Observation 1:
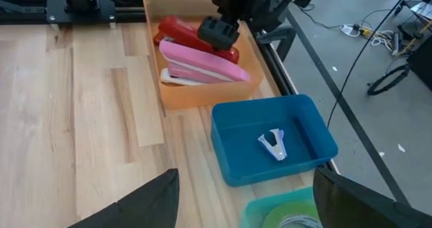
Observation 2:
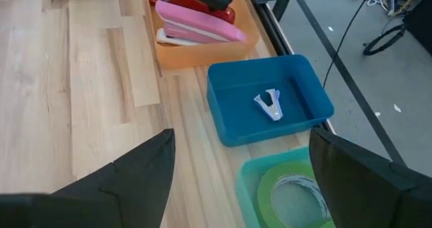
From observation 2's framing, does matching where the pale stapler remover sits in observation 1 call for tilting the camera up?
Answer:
yes
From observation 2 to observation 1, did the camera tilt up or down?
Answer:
up
